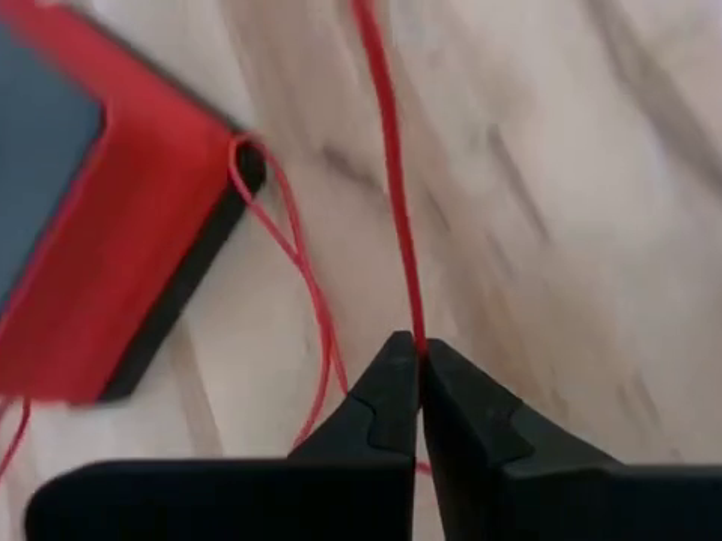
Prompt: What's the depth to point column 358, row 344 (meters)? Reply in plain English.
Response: The distance between the lens and point column 358, row 344 is 0.147m.

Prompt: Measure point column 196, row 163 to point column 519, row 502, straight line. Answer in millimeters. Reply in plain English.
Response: In the real scene, point column 196, row 163 and point column 519, row 502 are separated by 121mm, point to point.

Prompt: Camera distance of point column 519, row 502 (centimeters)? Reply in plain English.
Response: From the viewpoint of this photo, point column 519, row 502 is 5.3cm away.

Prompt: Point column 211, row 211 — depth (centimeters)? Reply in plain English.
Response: Relative to the camera, point column 211, row 211 sits at a depth of 15.0cm.

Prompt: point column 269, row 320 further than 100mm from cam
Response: yes

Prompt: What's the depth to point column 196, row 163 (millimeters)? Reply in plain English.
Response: The depth of point column 196, row 163 is 139mm.

